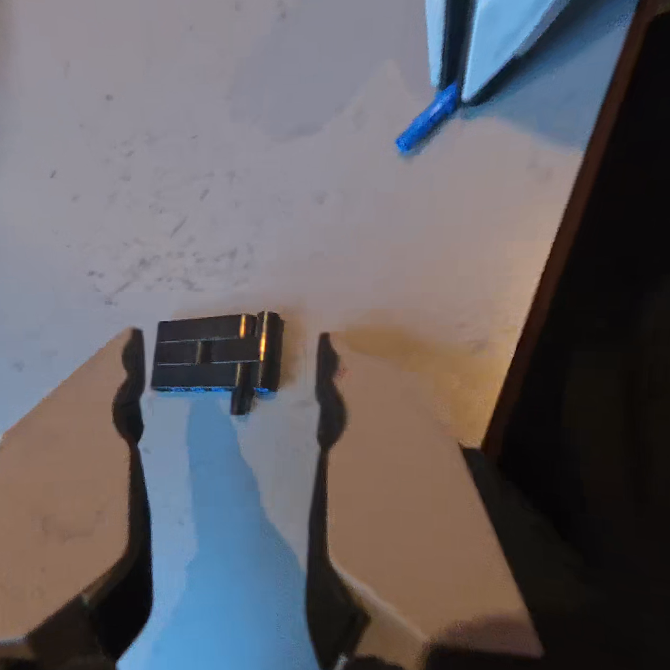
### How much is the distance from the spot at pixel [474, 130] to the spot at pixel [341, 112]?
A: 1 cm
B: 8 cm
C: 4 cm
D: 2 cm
C

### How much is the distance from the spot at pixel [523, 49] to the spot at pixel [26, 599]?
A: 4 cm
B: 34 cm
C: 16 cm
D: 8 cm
C

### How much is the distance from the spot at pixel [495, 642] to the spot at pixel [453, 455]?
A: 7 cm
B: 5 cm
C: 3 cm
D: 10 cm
C

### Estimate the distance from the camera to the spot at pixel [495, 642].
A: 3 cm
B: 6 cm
B

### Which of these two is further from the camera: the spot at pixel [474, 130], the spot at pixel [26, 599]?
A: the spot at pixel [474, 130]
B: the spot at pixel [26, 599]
A

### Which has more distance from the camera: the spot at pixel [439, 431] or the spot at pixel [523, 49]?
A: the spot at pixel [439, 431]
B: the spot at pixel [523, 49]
B

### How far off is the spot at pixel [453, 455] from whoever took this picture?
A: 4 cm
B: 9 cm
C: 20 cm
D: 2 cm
B

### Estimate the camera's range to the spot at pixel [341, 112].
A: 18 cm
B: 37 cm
A

